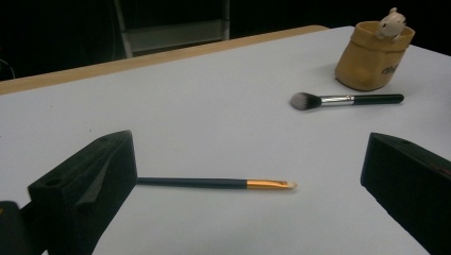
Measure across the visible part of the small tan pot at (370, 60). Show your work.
Physical span ≈ 7.0 cm
Edge pixels: (350, 42), (396, 66)
Span in the image = √((396 - 350)² + (66 - 42)²) = 52 px
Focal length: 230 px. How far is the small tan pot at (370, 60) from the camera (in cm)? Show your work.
Distance from the camera = focal length × physical span / span in the image = 230 × 7.0 / 52 = 31.0 cm
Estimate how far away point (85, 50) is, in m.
1.418
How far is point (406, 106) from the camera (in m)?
0.308
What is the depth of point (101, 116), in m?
0.274
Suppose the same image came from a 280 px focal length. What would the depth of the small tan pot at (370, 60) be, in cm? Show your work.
Distance from the camera = focal length × physical span / span in the image = 280 × 7.0 / 52 = 37.7 cm
